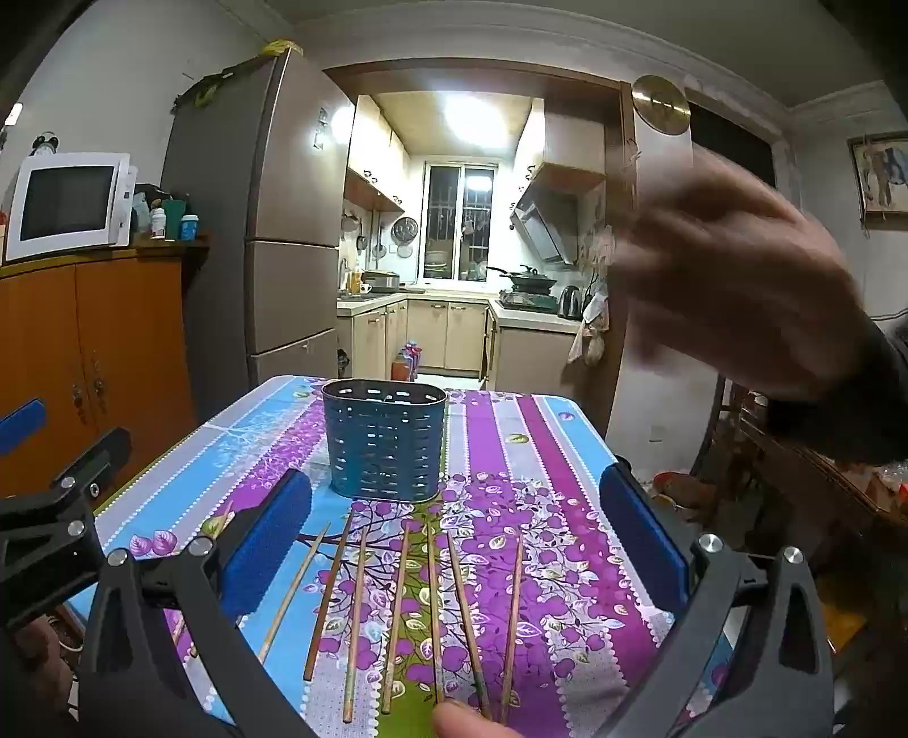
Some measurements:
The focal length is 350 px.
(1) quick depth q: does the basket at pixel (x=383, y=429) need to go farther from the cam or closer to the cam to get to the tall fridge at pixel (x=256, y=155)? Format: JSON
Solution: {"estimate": "farther"}
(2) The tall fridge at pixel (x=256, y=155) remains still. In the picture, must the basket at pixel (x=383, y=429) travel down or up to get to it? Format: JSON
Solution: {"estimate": "up"}
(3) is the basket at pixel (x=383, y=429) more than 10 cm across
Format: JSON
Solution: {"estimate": true}
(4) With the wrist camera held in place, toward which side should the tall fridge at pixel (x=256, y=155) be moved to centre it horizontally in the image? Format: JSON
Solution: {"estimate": "right"}
